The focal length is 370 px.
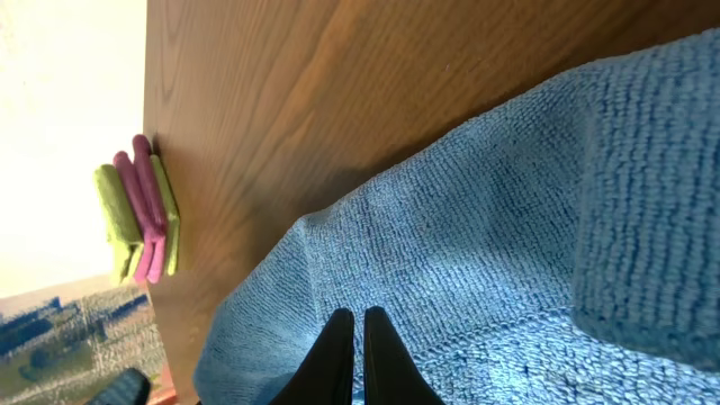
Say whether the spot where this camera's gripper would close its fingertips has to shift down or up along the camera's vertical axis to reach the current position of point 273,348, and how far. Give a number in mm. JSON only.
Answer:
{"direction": "down", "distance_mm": 45}

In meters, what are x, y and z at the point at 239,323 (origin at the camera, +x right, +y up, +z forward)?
(-0.067, -0.070, 0.206)

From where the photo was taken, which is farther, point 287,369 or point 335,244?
point 287,369

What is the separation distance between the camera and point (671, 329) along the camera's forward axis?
0.235 feet

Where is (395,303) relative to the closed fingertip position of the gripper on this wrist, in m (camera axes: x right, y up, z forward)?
(0.015, -0.004, 0.043)

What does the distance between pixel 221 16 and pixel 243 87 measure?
0.197 ft

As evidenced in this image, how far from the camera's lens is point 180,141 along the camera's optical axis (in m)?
0.42

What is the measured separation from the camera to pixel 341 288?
0.503ft

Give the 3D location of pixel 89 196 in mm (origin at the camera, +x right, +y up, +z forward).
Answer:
(-565, 9, 764)

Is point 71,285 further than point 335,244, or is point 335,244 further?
point 71,285

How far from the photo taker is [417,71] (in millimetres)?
131

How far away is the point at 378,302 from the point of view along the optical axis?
142mm

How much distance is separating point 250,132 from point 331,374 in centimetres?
22.3

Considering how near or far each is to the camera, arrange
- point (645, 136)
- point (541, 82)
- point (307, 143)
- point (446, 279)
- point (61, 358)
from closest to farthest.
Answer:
1. point (645, 136)
2. point (541, 82)
3. point (446, 279)
4. point (307, 143)
5. point (61, 358)

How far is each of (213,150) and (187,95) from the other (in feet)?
0.27

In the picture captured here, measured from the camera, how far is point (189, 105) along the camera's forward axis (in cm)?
36.7

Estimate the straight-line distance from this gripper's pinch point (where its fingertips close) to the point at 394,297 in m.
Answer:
0.05

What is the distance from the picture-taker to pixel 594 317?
0.08 m

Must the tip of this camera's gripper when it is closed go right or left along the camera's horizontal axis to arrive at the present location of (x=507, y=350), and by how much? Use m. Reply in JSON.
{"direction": "right", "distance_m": 0.048}

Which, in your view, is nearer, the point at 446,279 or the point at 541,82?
the point at 541,82

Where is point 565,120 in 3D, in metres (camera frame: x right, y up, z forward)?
(0.054, 0.021, 0.093)

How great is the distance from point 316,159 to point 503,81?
0.11 m

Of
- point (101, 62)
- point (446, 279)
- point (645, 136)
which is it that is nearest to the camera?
point (645, 136)

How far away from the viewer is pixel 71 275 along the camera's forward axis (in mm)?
1017

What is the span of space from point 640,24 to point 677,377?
0.08 metres

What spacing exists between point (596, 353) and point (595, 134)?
58 millimetres

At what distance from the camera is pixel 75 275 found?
1026 millimetres
